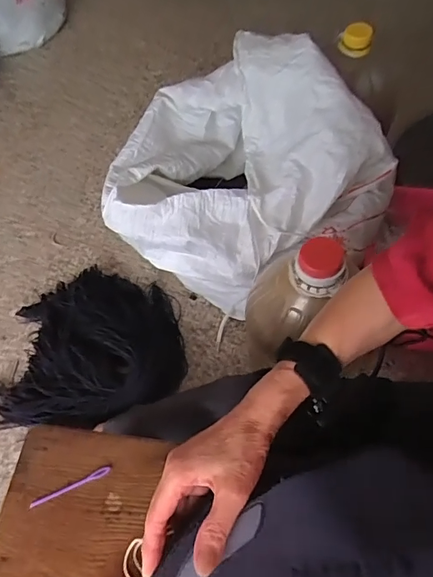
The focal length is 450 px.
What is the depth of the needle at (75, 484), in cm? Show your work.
Endpoints: (29, 507), (111, 468)
Physical span ≈ 9.1 cm
Apparent span = √((111 - 29)² + (507 - 468)²) = 91 px
Distance from the camera = focal length × physical span / apparent span = 450 × 9.1 / 91 = 45.0 cm
